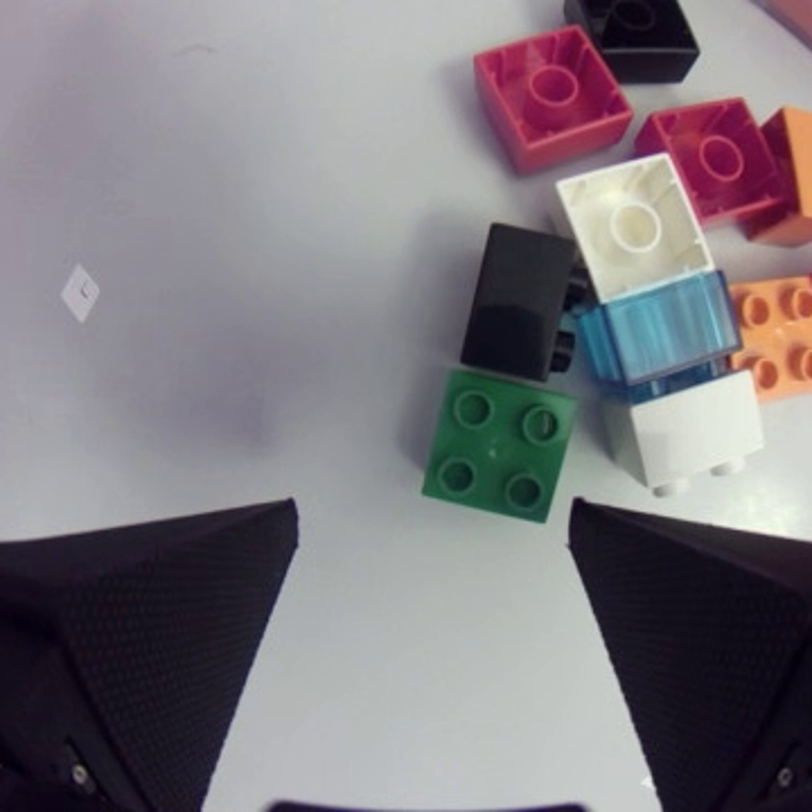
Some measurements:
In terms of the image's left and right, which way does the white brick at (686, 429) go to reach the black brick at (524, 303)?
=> left
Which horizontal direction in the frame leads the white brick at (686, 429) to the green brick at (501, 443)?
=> left
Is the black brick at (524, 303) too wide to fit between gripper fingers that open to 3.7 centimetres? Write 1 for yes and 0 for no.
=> 0
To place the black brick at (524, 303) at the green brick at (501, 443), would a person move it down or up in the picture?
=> down
